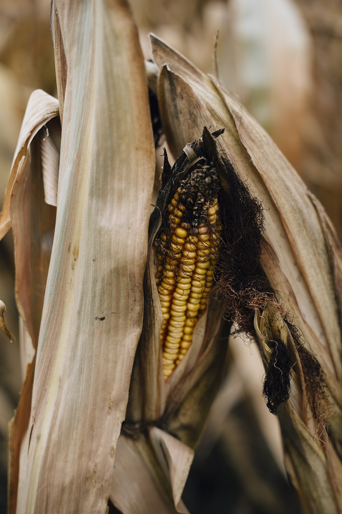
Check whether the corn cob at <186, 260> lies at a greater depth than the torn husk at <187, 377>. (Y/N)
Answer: N.
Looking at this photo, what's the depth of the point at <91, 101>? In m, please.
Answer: 0.292 m.
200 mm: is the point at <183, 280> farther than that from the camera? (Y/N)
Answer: Y.
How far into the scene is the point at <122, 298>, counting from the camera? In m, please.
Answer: 0.288 m.
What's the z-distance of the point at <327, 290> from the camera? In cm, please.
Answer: 33.3 cm.
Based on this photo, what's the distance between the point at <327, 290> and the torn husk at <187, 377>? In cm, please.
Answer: 12.0 cm.
